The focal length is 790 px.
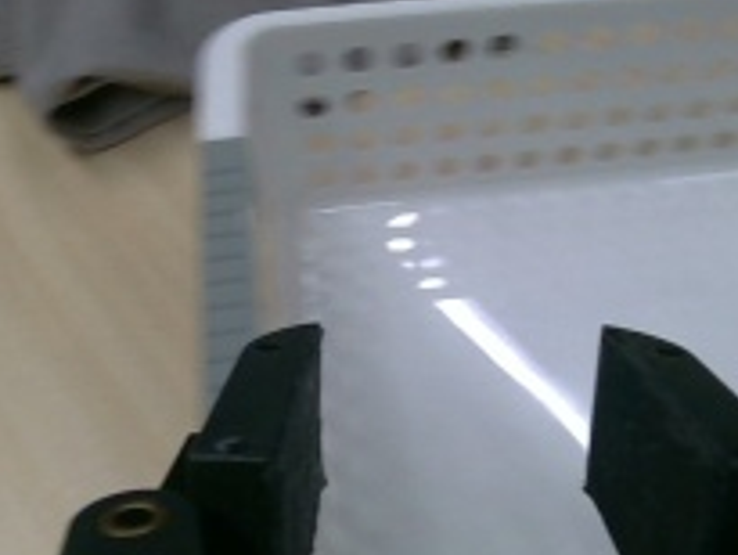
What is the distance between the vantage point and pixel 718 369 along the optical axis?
23.8 cm

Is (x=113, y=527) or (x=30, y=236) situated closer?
(x=113, y=527)

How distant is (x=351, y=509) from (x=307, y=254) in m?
0.090

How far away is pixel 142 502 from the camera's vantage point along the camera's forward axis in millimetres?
70

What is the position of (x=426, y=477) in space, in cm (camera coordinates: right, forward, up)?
(1.6, 21.9, -5.7)

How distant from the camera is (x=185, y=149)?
295 millimetres

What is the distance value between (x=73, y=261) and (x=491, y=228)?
0.466ft

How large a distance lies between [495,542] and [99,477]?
113 millimetres

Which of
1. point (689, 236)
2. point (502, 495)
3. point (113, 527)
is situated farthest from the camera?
point (689, 236)

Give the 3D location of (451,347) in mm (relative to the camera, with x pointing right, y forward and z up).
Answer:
(26, 244, -22)

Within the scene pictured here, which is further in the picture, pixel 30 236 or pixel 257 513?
pixel 30 236

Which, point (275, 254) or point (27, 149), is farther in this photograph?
point (27, 149)

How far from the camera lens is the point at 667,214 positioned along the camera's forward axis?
27.5 cm

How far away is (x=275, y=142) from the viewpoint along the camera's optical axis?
0.248m

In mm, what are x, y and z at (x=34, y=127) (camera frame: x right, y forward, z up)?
(-127, 302, 56)

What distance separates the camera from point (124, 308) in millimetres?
254

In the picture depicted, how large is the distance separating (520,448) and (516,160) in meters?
0.102

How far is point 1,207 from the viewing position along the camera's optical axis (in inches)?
11.00

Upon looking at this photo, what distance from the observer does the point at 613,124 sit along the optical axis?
26.5 cm

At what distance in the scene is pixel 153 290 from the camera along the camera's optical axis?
25.8cm

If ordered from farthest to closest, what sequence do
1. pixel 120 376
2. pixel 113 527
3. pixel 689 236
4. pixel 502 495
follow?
pixel 689 236 > pixel 120 376 > pixel 502 495 > pixel 113 527

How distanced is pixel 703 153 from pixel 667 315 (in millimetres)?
67

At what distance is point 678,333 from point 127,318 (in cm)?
17.6
